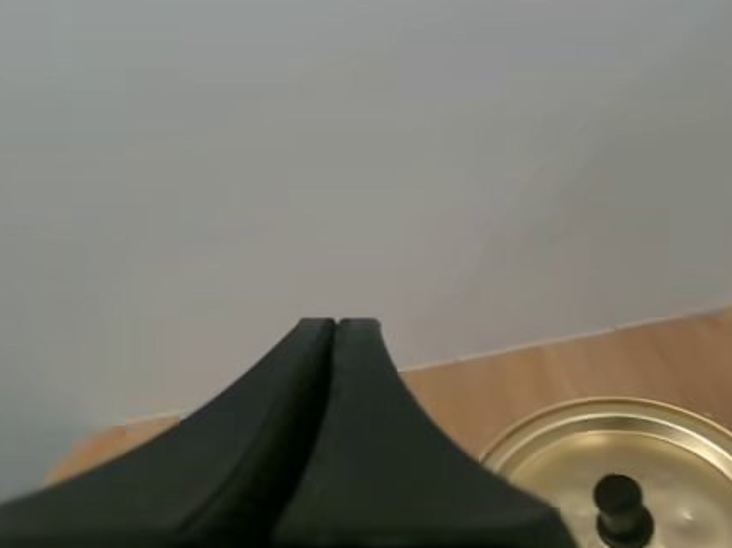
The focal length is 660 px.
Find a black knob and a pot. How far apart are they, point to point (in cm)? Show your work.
Black knob: pixel (625, 521), depth: about 30.5 cm
Pot: pixel (666, 499), depth: about 32.9 cm
Gap across the image: about 2.9 cm
Depth gap = 32.9 - 30.5 = 2.4 cm
Straight-line distance = sqrt(gap across the image^2 + depth gap^2) = sqrt(2.9^2 + 2.4^2) = 3.8 cm
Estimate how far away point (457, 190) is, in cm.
48.0
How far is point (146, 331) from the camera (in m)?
0.52
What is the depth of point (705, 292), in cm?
53.4
